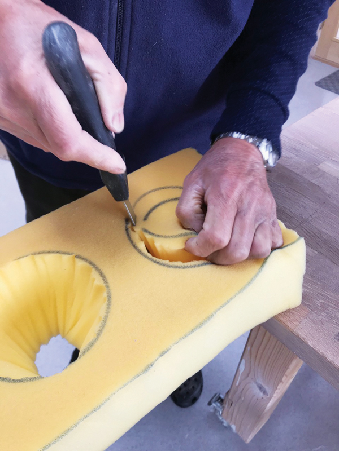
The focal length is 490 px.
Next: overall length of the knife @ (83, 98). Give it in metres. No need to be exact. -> 0.19 m
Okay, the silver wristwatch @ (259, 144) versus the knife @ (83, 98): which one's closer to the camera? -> the knife
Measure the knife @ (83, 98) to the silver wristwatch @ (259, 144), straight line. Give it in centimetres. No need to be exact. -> 25 cm
